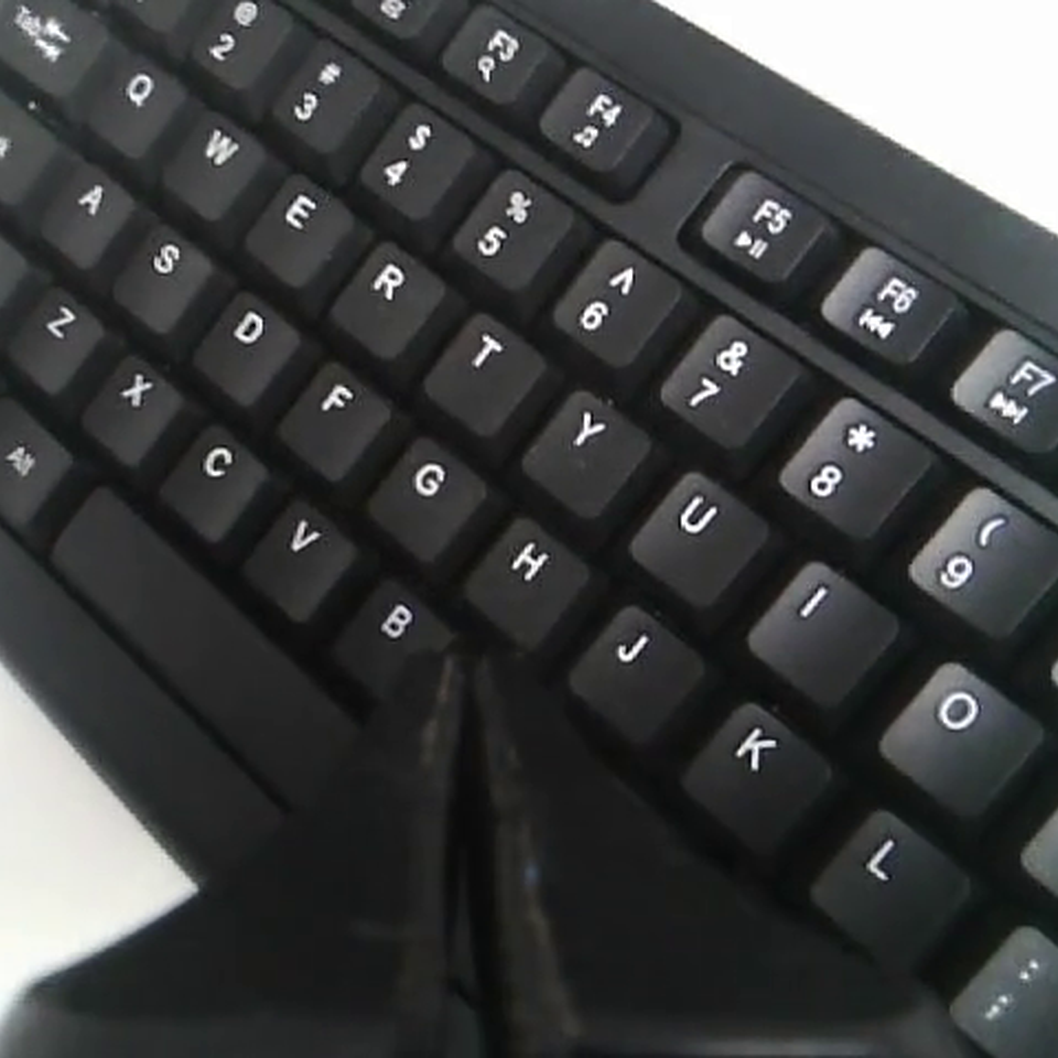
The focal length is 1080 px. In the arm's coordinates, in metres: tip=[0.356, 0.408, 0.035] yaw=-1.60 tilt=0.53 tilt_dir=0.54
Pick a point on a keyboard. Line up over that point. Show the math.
Keyboard: pixel (274, 351)
Going straight down, the gripper lands at: (522, 751)
Offset right in the picture ≈ -0.041 m
Offset up in the picture ≈ 0.057 m
Picture right, in the arm's axes = (cos(yaw), sin(yaw)) = (cos(-1.60), sin(-1.60)) = (-0.029, -1.000)
Picture up, in the arm's axes = (-sin(yaw), cos(yaw)) = (1.000, -0.029)
Move = offset right × picture right + offset up × picture up = -0.041 × (-0.029, -1.000) + 0.057 × (1.000, -0.029) = (0.058, 0.039) m
Target = tip + move = (0.356, 0.408) + (0.058, 0.039) = (0.414, 0.447) m
Length of the move = √(0.058² + 0.039²) = 0.070 m
Lined up already (within 0.02 m)? 0.070 ≥ 0.02, so no
